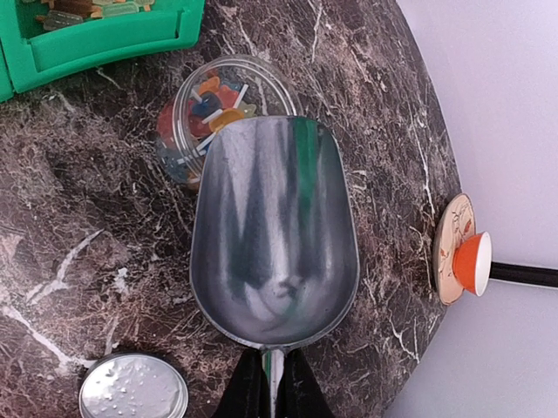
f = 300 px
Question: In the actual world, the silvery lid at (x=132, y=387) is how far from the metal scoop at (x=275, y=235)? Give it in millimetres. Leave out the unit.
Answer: 182

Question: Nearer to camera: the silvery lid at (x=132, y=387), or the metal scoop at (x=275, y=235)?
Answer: metal scoop

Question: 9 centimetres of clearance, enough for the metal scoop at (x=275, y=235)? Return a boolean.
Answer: true

